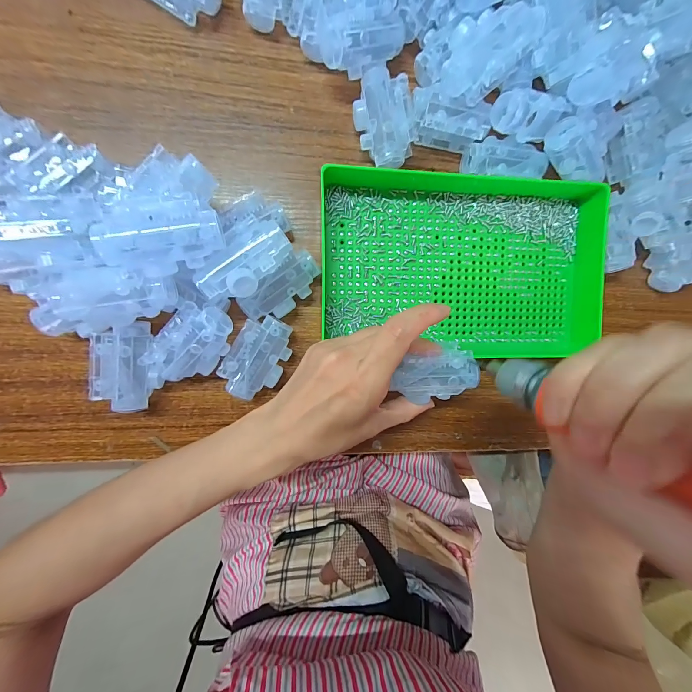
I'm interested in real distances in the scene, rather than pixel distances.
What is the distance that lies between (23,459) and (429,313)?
337 mm

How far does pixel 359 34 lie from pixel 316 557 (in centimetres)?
46.8

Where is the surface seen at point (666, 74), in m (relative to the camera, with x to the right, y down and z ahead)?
(0.286, -0.242, 0.267)

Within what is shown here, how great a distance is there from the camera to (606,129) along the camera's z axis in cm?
25.6

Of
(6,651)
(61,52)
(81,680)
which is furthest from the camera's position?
(81,680)

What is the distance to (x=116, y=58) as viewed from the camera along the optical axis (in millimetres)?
231

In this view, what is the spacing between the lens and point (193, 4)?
0.222 m

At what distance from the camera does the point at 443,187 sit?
0.847 ft

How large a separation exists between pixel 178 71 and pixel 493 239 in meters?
0.295

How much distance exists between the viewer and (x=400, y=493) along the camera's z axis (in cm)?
38.4

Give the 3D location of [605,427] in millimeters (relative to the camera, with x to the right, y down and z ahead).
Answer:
(94, 29, 108)

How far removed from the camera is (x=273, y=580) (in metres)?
0.318

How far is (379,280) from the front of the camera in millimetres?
261

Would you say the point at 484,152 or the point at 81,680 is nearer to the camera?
the point at 484,152

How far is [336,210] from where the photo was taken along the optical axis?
9.87 inches

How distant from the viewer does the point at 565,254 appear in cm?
28.1

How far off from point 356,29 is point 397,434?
322mm

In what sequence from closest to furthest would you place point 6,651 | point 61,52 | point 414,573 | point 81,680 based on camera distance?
point 6,651 → point 61,52 → point 414,573 → point 81,680

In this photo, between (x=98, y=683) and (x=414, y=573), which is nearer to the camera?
(x=414, y=573)

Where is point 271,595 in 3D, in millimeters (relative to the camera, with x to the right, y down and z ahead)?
(-78, 258, 310)

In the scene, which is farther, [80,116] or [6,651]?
[80,116]

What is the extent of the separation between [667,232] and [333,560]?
0.452 meters

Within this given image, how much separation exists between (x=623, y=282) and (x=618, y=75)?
0.180 metres
